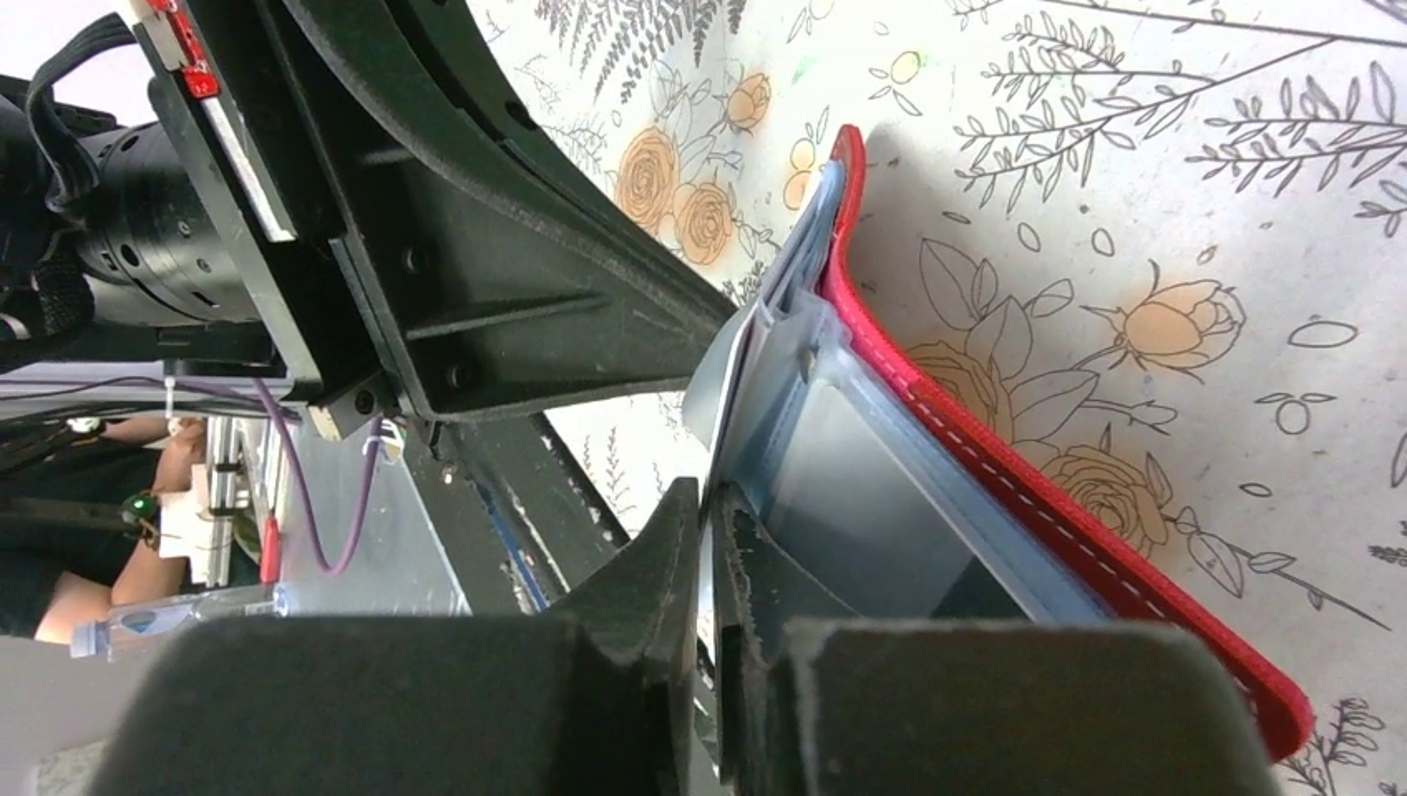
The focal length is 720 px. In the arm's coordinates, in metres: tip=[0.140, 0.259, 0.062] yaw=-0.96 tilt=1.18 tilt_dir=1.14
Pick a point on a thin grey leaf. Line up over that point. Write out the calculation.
Thin grey leaf: at (742, 378)
Where the gripper would land: (876, 483)
Error right in the picture ≈ 0.017 m (as if seen from straight overhead; perspective puts the point's pixel left of the landing spot)
Error up in the picture ≈ 0.022 m
Picture right, in the arm's axes = (cos(yaw), sin(yaw)) = (cos(-0.96), sin(-0.96)) = (0.574, -0.819)
Picture up, in the arm's axes = (-sin(yaw), cos(yaw)) = (0.819, 0.574)
Move = error right * picture right + error up * picture up = 0.017 * (0.574, -0.819) + 0.022 * (0.819, 0.574) = (0.028, -0.001) m
Goal = tip + move = (0.140, 0.259) + (0.028, -0.001) = (0.168, 0.258) m
Distance to move = sqrt(0.028^2 + (-0.001)^2) = 0.028 m
Lined up before the move (within 0.02 m)? 0.028 >= 0.02, so no
